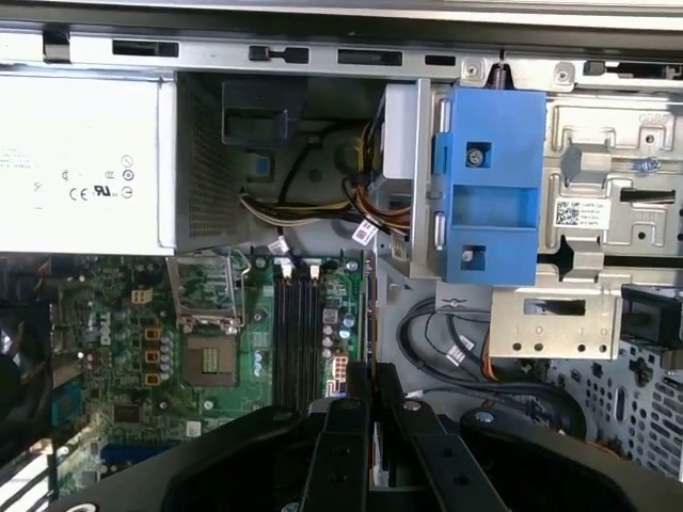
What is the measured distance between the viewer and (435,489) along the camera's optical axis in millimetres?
77

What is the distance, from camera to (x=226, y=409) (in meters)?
0.343

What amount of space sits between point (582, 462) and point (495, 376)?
0.253 metres

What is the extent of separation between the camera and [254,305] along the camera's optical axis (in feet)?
1.105

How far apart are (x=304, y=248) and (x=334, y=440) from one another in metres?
0.252

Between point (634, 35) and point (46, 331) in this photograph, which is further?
point (46, 331)

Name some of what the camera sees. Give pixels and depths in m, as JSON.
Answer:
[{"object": "motherboard", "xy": [139, 341], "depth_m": 0.337}]

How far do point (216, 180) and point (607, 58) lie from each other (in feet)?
0.678

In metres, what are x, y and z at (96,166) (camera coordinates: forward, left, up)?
(0.185, 0.109, 0.042)

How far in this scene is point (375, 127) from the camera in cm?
23.8

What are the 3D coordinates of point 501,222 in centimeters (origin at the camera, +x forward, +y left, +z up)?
(18.5, -7.0, 1.7)

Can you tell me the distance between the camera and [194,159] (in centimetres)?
21.1

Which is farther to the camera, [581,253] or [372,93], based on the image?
[372,93]

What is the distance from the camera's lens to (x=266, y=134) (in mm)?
188

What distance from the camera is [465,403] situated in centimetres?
35.2

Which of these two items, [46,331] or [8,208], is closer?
[8,208]

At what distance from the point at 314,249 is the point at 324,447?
0.837 ft

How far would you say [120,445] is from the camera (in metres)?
0.342
